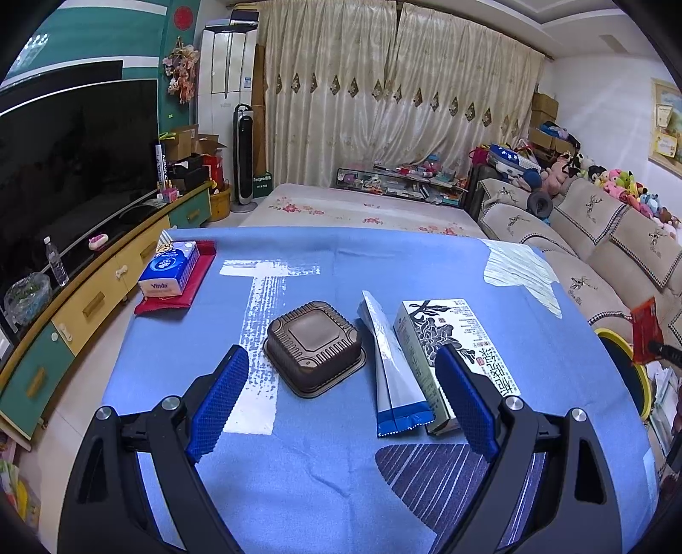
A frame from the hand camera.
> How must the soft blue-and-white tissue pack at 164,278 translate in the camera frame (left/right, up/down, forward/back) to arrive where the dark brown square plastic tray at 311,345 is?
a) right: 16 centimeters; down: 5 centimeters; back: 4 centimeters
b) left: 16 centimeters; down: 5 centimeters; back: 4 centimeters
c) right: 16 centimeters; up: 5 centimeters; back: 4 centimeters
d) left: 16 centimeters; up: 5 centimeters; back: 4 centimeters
a
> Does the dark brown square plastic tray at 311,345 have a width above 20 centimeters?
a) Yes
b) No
b
